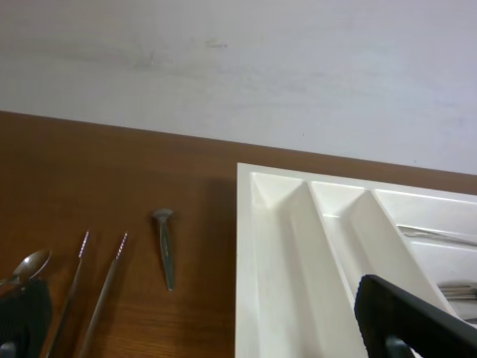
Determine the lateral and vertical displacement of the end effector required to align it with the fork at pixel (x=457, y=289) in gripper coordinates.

You'd move 26.5 centimetres right and 17.9 centimetres down.

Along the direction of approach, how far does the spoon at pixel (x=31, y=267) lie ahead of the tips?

16.5 centimetres or so.

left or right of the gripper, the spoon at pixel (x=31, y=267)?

I'm going with left.

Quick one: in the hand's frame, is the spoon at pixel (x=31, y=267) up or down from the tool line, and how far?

The gripper should go 13.5 centimetres down.

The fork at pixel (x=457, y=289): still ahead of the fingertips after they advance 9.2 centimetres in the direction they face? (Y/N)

Y

